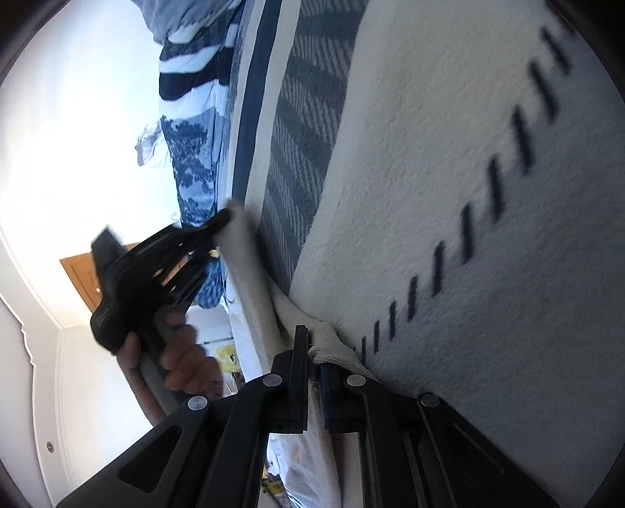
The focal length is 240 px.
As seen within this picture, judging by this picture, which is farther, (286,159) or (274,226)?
(274,226)

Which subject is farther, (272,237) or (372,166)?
(272,237)

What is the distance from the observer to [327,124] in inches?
3.87

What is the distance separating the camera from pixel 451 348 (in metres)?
0.058

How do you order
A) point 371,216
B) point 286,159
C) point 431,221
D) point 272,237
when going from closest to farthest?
point 431,221, point 371,216, point 286,159, point 272,237

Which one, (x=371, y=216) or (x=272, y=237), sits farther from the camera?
(x=272, y=237)

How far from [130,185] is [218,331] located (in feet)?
5.547

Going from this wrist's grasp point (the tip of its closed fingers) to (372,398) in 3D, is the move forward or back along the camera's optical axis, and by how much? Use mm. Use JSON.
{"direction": "back", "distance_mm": 60}

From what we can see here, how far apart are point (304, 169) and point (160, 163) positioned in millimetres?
978

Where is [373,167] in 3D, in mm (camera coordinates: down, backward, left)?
(-36, -77, -23)

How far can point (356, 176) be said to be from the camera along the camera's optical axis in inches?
3.45

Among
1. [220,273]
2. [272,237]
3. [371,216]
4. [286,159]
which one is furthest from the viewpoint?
[220,273]

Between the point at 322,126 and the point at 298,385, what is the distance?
115 mm

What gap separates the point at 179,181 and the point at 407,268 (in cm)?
80.1

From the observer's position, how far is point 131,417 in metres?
1.438

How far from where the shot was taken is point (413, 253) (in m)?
0.069

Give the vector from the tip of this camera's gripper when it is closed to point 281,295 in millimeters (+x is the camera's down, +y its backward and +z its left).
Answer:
(-17, -55, 22)

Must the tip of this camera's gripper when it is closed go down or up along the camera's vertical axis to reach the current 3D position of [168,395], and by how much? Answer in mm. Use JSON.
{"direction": "down", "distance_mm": 58}

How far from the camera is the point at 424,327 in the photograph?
6.7 cm

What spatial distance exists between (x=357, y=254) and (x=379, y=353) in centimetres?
4.1

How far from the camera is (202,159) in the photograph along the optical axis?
1.921ft

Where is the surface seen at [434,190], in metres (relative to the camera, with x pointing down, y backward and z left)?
(-0.022, -0.057, -0.034)

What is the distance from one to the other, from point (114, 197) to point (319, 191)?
6.263 feet

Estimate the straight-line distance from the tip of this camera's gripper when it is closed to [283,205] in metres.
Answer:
0.093

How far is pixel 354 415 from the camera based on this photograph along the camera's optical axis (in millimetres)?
68

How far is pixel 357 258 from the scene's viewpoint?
96mm

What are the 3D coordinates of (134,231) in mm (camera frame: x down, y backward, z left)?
(-309, -1583, 1435)
